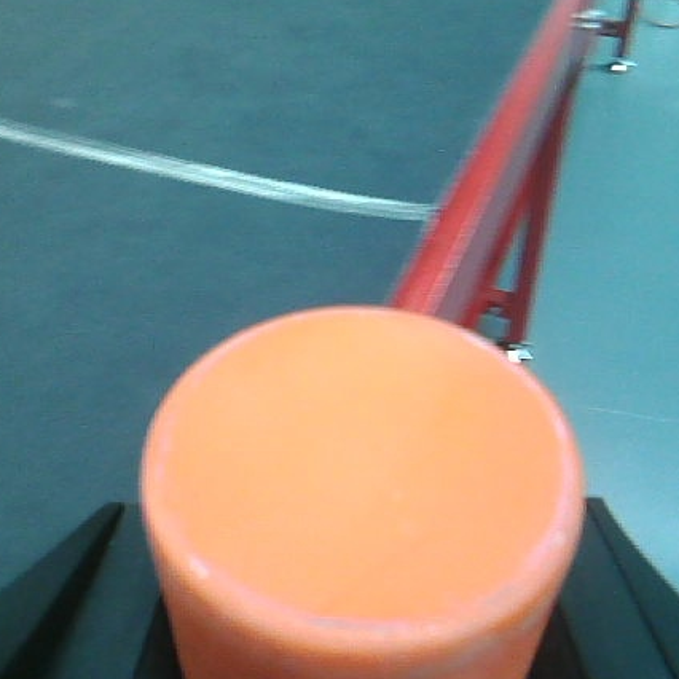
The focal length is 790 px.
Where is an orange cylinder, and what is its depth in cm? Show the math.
Position in the image: (364, 459)
Edge pixels: (145, 525), (580, 525)
Apparent size = 580 - 145 = 435 px
Real size ~ 4.7 cm
Distance = focal length * real size / apparent size = 790 * 4.7 / 435 = 8.5 cm
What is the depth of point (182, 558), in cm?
8.3
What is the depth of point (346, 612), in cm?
7.8
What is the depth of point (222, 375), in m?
0.102
